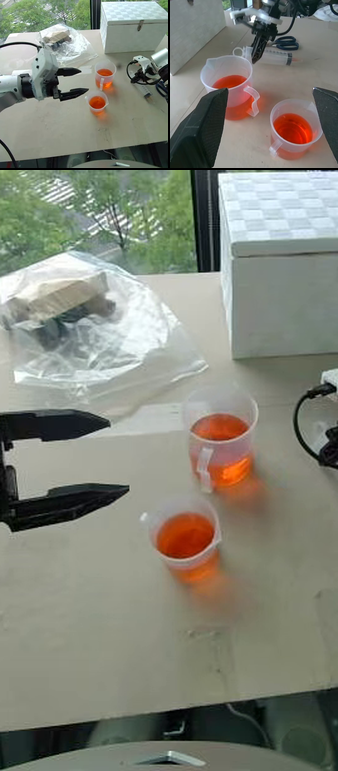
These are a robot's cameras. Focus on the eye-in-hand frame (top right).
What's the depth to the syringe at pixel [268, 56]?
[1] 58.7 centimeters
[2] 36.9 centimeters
2
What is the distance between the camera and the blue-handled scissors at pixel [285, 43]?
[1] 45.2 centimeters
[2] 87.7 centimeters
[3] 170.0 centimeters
1
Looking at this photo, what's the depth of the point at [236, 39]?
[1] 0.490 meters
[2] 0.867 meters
1
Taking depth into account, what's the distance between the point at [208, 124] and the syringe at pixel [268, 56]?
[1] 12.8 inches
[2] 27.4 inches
1
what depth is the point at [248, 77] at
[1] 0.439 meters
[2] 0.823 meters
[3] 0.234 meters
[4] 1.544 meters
3
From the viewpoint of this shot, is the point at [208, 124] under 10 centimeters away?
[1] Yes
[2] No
1
